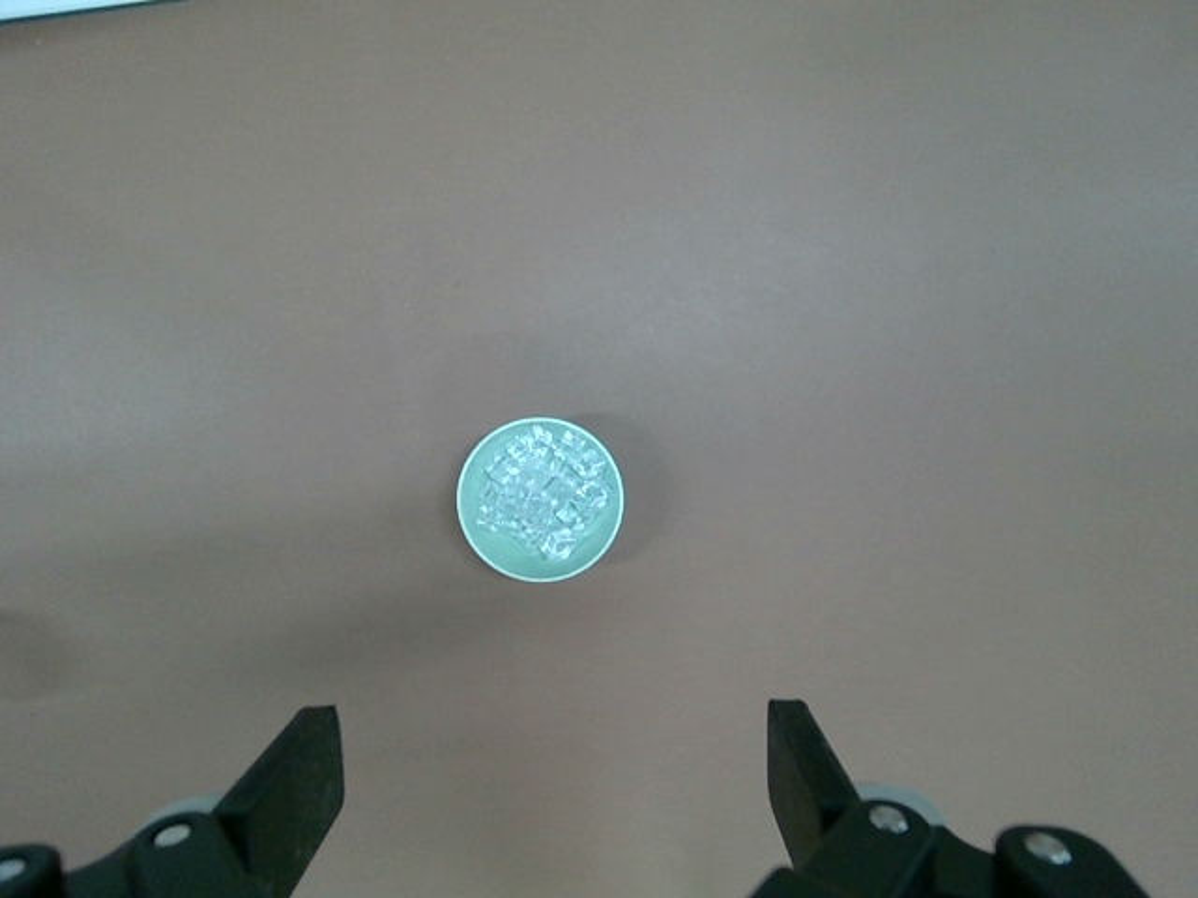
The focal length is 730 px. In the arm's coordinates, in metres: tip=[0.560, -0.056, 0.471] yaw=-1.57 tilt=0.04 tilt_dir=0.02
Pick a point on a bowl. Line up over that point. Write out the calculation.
Bowl: at (496, 550)
Going straight down, the gripper lands at: (586, 481)
Error right in the picture ~ -0.075 m
Error up in the picture ~ -0.057 m
Picture right, in the arm's axes = (cos(yaw), sin(yaw)) = (cos(-1.57), sin(-1.57)) = (0.001, -1.000)
Picture up, in the arm's axes = (-sin(yaw), cos(yaw)) = (1.000, 0.001)
Move = error right * picture right + error up * picture up = -0.075 * (0.001, -1.000) + (-0.057) * (1.000, 0.001) = (-0.057, 0.075) m
Goal = tip + move = (0.560, -0.056) + (-0.057, 0.075) = (0.503, 0.019) m
Distance to move = sqrt((-0.057)**2 + 0.075**2) = 0.094 m
Already lined up (within 0.02 m)? 0.094 >= 0.02, so no
